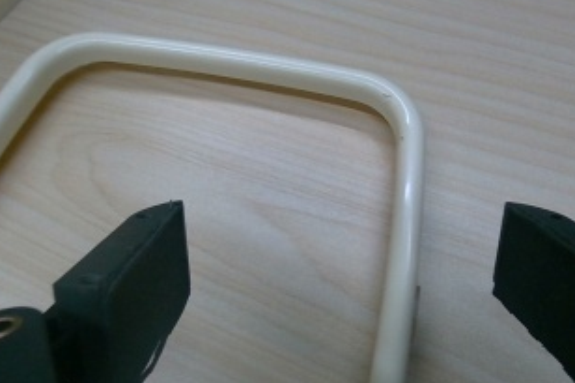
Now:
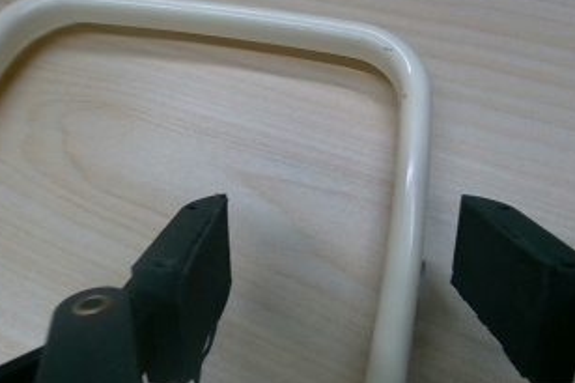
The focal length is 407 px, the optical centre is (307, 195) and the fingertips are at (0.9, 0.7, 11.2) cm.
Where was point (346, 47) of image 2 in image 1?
[348, 91]
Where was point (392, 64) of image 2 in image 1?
[391, 108]
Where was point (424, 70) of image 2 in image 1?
[418, 112]
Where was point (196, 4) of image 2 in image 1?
[214, 49]
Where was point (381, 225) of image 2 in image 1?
[380, 252]
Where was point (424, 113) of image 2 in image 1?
[419, 148]
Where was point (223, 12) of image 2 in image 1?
[237, 56]
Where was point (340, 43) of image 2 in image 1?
[343, 88]
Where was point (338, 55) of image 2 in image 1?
[342, 98]
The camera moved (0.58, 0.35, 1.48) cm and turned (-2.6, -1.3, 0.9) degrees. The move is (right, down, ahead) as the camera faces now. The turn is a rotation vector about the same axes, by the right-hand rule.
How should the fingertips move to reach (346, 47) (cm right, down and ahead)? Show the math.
Same point in image 1: (348, 91)
Lens distortion: small
Corrected for the turn = (348, 91) rotated by (2.6, 1.3, -0.9) degrees = (356, 70)
Parallax in y = 70 - 47 = 23 px
Pixels from centre = 70 - 195 = -125 px
Depth = (focal length × move down - pixels from centre × move ahead) / parallax = (407 × 0.35 - (-125) × 1.48) / 23 = (142.45 - (-185)) / 23 = 327.45 / 23 = 14.2 cm
Right of the camera = (x - centre x) × depth / focal length = (346 - 307) × 14.2 / 407 = 1.4 cm
Down from the camera = (y - centre y) × depth / focal length = (47 - 195) × 14.2 / 407 = -5.2 cm
From the fingertips = (right, down, depth) - fingertips = (1.4, -5.2, 14.2) - (0.9, 0.7, 11.2) = (0.5, -5.9, 3.0) cm
Between the fingers? no
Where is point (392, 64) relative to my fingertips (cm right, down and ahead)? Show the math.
Same point in image 1: (391, 108)
Lens distortion: small
Corrected for the turn = (391, 108) rotated by (2.6, 1.3, -0.9) degrees = (400, 87)
Parallax in y = 87 - 64 = 23 px
Pixels from centre = 87 - 195 = -108 px
Depth = (focal length × move down - pixels from centre × move ahead) / parallax = (407 × 0.35 - (-108) × 1.48) / 23 = (142.45 - (-159.84)) / 23 = 302.29 / 23 = 13.1 cm
Right of the camera = (x - centre x) × depth / focal length = (392 - 307) × 13.1 / 407 = 2.7 cm
Down from the camera = (y - centre y) × depth / focal length = (64 - 195) × 13.1 / 407 = -4.2 cm
From the fingertips = (right, down, depth) - fingertips = (2.7, -4.2, 13.1) - (0.9, 0.7, 11.2) = (1.8, -4.9, 1.9) cm
Between the fingers? no
